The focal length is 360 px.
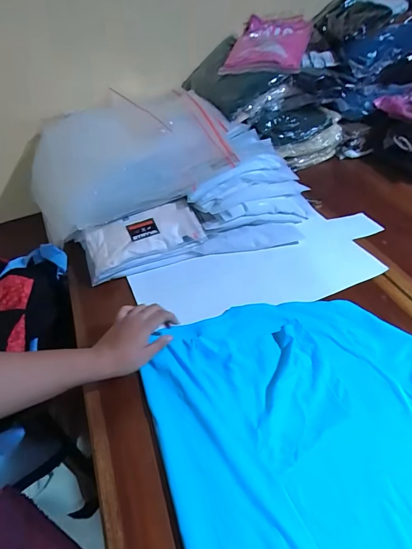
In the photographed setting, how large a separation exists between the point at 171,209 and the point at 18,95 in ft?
1.820

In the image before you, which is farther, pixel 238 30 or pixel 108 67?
pixel 238 30

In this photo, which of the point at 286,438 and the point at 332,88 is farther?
the point at 332,88

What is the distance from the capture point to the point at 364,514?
0.399m

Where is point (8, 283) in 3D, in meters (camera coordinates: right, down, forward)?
(-0.405, 0.019, 0.728)

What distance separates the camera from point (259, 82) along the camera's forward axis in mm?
849

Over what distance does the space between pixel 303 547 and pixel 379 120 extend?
985 mm

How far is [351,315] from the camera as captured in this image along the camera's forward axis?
60.3 centimetres

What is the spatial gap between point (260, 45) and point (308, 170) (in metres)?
0.347

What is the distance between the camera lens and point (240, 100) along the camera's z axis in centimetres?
84.4

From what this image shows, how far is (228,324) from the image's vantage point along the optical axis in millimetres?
612

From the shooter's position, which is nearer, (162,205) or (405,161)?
(162,205)

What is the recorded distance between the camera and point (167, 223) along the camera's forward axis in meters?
0.779

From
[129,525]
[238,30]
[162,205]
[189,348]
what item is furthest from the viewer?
[238,30]

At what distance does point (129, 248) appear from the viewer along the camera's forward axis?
2.275 feet

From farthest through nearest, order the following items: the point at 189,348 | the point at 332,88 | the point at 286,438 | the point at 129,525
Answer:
the point at 332,88 > the point at 189,348 > the point at 286,438 > the point at 129,525

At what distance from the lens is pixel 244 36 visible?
3.121 feet

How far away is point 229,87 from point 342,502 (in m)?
0.872

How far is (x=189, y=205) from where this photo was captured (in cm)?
76.4

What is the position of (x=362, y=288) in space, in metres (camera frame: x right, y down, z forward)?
(0.296, 0.026, 0.669)

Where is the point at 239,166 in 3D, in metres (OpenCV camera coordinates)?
(0.070, -0.226, 0.744)

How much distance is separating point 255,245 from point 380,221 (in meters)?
0.290

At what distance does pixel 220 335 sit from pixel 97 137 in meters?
0.728
